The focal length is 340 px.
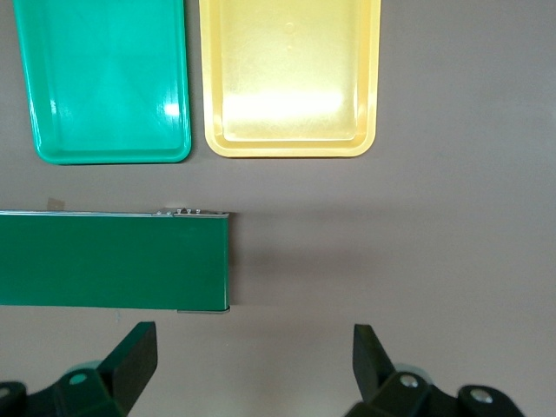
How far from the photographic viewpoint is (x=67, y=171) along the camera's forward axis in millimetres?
561

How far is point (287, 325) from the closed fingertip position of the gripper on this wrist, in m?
0.46

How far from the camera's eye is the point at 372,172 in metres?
0.55

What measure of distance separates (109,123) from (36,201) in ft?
0.63

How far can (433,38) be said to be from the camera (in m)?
0.51

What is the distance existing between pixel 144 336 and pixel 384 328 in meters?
0.55

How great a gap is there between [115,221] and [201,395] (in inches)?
14.61

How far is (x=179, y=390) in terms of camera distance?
2.067 ft

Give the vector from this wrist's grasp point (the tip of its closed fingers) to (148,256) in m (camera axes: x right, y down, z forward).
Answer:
(-0.190, 0.012, 0.350)

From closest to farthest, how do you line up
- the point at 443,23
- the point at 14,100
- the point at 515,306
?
the point at 443,23, the point at 14,100, the point at 515,306

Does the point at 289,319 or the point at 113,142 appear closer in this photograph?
the point at 113,142

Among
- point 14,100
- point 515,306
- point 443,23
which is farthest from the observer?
point 515,306

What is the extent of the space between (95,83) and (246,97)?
0.24 m

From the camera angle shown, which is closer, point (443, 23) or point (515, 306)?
point (443, 23)

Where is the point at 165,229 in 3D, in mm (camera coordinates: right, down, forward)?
(-173, 30, 507)

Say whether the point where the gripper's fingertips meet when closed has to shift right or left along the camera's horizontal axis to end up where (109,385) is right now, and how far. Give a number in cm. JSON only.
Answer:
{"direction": "left", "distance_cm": 4.7}

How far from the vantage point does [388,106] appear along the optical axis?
1.744 ft

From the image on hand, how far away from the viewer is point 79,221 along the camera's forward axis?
19.91 inches

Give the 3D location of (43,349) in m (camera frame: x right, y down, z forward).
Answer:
(-0.440, 0.260, 0.620)

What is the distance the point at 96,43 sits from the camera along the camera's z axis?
52.5 centimetres

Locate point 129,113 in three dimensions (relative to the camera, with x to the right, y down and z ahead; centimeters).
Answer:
(-24.6, -15.7, 54.3)

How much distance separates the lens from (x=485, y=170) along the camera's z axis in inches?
21.54

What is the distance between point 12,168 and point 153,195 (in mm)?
243

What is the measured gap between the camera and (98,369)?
0.11 metres

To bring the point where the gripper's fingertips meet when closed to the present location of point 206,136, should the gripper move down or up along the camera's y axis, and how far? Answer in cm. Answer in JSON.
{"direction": "up", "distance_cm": 17.3}

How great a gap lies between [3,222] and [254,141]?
1.322ft
